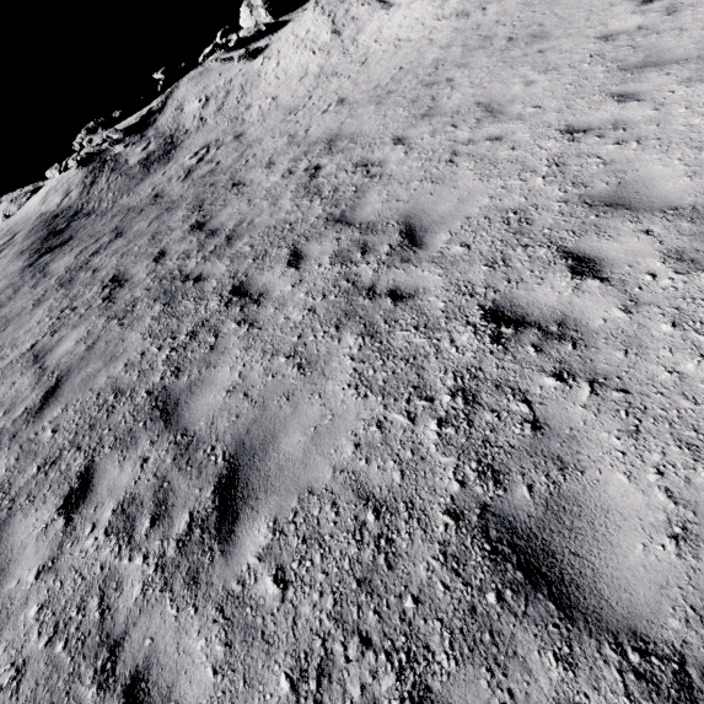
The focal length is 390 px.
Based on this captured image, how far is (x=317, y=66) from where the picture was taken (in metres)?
17.2

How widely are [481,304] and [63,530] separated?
188 inches

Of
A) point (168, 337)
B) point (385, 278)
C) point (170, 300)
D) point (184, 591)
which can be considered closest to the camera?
point (184, 591)

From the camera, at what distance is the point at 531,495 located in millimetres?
2728

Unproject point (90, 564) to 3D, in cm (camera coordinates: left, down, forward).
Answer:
(231, 187, 363)

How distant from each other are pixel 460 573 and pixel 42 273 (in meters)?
12.8

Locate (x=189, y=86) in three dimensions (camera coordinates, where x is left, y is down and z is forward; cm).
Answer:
(857, -1410, 2070)

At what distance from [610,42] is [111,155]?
66.4ft

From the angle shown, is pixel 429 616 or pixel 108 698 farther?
pixel 108 698

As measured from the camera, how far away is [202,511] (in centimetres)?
360

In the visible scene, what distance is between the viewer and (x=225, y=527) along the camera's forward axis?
3.40m

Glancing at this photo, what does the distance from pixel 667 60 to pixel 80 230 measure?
1586 cm

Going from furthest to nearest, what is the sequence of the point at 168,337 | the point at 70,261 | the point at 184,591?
the point at 70,261
the point at 168,337
the point at 184,591

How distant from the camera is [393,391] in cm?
379

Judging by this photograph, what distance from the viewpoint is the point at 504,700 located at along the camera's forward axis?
6.92ft

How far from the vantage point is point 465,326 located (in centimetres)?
403

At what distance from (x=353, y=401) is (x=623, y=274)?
2.91m

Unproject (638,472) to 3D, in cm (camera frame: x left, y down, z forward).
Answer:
(-190, 80, 257)

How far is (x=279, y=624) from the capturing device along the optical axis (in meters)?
2.74

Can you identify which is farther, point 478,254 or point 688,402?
point 478,254

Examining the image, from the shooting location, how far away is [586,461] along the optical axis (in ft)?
8.98

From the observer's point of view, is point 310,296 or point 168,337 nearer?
point 310,296

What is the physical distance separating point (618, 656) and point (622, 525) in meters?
0.69
